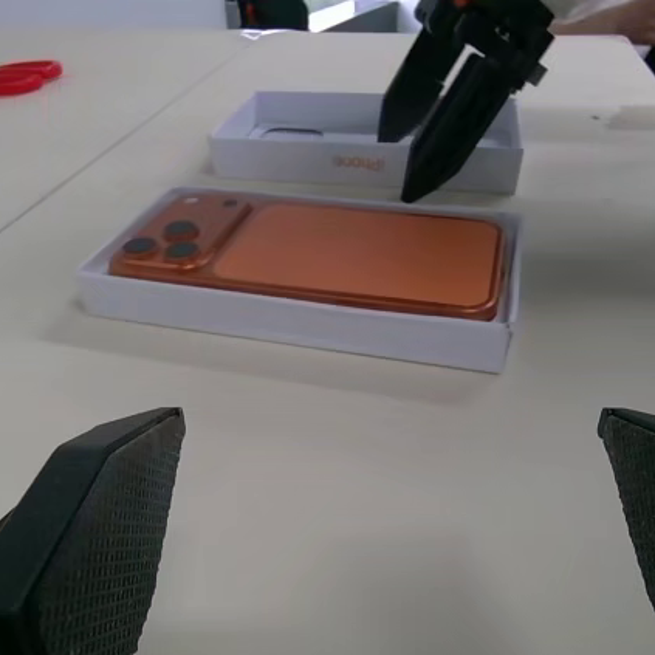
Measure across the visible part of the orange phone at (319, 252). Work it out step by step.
Physical size ≈ 15.3 cm
Edge pixels: (135, 232), (502, 272)
Size in the image = √((502 − 135)² + (272 − 232)²) = 369 px
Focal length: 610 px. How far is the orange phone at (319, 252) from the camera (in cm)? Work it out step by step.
Depth = focal length × physical size / size in the image = 610 × 15.3 / 369 = 25.3 cm
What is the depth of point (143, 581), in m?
0.082
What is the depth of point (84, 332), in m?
0.252
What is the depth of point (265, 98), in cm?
39.8
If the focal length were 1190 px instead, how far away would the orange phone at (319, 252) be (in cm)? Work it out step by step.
Depth = focal length × physical size / size in the image = 1190 × 15.3 / 369 = 49.3 cm
